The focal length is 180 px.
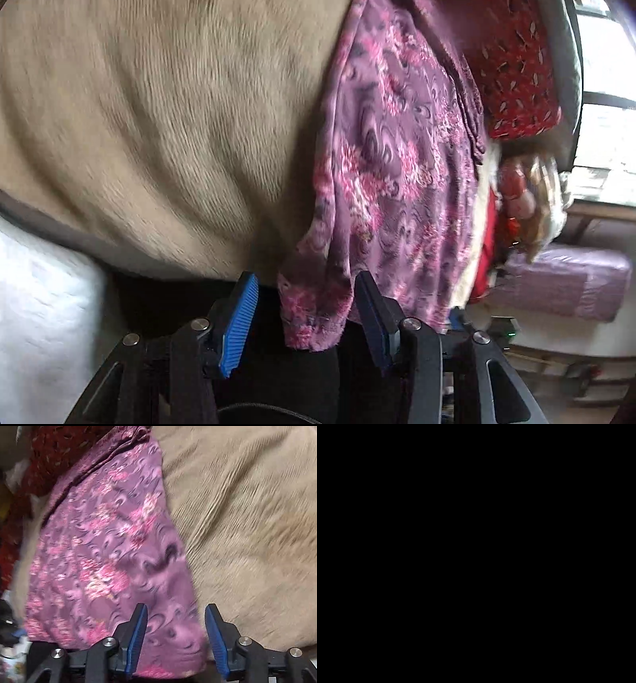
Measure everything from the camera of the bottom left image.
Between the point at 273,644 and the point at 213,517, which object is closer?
the point at 273,644

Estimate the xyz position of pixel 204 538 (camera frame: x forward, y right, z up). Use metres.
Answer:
(0.159, 0.042, 0.015)

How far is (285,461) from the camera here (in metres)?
0.120

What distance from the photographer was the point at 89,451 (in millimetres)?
414

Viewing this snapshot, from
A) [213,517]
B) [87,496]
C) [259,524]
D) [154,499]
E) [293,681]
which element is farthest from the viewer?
[87,496]

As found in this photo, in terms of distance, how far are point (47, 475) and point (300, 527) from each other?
893 mm

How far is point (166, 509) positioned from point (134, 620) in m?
0.134

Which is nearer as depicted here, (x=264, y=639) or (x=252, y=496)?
(x=264, y=639)

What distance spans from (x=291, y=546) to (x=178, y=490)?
0.438ft

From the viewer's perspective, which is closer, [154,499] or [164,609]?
[164,609]

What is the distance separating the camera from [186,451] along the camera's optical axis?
0.668 feet

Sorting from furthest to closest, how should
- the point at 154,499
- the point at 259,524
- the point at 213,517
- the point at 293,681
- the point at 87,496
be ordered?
the point at 87,496 > the point at 154,499 > the point at 213,517 > the point at 259,524 > the point at 293,681

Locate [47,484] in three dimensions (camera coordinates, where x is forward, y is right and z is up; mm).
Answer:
(690, -546, 341)

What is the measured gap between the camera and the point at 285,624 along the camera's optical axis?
9.7cm

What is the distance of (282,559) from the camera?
4.36 inches

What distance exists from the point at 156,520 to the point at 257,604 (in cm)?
13.5

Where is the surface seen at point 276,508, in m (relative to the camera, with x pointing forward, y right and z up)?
(0.121, 0.098, 0.039)

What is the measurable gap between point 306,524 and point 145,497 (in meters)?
0.187

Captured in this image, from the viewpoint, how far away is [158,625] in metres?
0.162

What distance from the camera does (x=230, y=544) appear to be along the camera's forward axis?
5.61 inches

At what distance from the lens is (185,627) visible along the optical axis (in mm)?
145

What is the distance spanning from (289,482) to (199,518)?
96 millimetres

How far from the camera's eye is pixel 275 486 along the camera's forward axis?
0.124m
